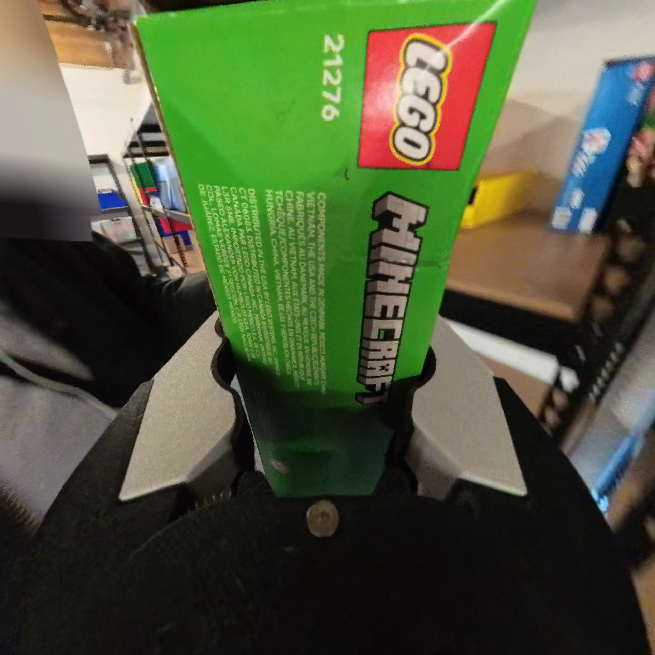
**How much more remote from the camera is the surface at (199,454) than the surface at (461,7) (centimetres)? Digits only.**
2.0

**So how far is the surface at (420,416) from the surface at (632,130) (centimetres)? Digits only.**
70.0

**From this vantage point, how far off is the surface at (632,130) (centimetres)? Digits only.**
45.1

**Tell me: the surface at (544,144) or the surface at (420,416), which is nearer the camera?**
surface at (420,416)

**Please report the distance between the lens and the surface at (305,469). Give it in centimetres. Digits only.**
12.6

